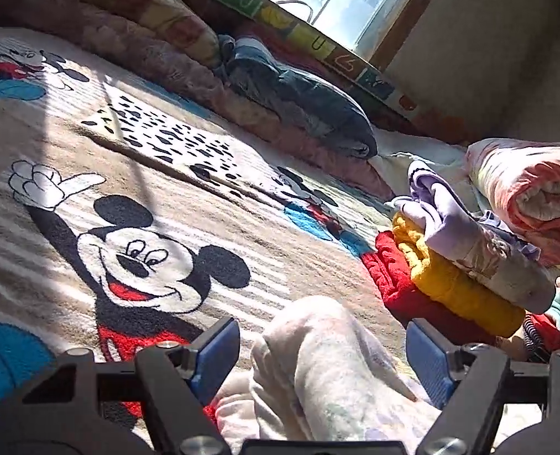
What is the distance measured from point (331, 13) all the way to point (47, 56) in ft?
4.098

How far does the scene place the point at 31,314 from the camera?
0.652ft

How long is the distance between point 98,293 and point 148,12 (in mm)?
1068

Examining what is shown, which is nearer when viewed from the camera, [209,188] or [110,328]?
[110,328]

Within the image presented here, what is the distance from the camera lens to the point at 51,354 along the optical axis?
18.4cm

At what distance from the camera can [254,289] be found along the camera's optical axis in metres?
0.369

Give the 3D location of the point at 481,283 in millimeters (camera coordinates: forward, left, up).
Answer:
(458, -244, -68)

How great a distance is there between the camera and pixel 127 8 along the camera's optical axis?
1.017m

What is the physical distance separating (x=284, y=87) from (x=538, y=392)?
3.868ft

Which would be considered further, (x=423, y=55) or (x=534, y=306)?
(x=423, y=55)

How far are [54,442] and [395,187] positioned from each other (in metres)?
1.345

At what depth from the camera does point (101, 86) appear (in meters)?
0.728

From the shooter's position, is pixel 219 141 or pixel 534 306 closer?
pixel 534 306

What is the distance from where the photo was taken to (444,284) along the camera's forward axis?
0.462 metres

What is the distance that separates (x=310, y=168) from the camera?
1104 mm

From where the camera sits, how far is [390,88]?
1659 mm

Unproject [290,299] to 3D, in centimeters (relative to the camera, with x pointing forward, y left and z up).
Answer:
(38.8, -0.9, -6.8)
